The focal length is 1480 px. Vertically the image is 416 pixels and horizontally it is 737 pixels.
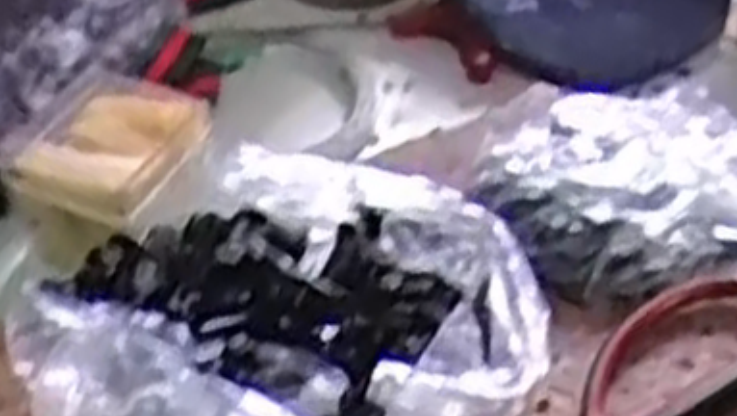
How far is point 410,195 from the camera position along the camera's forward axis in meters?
0.52

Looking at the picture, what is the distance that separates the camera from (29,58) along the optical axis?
0.64 m

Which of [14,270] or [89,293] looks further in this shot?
[14,270]

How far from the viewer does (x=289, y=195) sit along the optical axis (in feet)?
1.73

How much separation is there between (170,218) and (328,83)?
0.15 meters

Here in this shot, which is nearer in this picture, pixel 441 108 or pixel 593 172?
pixel 593 172

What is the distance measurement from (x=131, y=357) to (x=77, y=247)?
12.2 centimetres

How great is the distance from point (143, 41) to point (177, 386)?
258mm

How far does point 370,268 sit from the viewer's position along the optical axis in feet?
1.68

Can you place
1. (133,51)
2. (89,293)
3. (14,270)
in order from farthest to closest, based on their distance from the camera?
(133,51) → (14,270) → (89,293)

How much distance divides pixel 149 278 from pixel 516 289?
12.7 centimetres

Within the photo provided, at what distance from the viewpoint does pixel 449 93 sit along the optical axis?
649 millimetres

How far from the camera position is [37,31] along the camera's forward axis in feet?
2.12

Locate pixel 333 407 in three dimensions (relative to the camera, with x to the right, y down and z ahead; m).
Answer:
(-0.011, 0.063, 0.475)

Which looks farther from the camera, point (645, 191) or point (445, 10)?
point (445, 10)

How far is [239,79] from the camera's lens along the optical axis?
0.69 m

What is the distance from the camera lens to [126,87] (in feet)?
1.91

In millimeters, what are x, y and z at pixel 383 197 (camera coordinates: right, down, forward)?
(5, -4, 519)

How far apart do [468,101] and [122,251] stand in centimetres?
18.4

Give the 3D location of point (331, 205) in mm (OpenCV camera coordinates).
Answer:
(-13, -1, 524)

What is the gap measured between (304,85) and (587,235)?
8.03 inches

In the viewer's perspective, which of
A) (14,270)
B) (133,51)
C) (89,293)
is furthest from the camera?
(133,51)

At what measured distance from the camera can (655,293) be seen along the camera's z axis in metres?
0.50
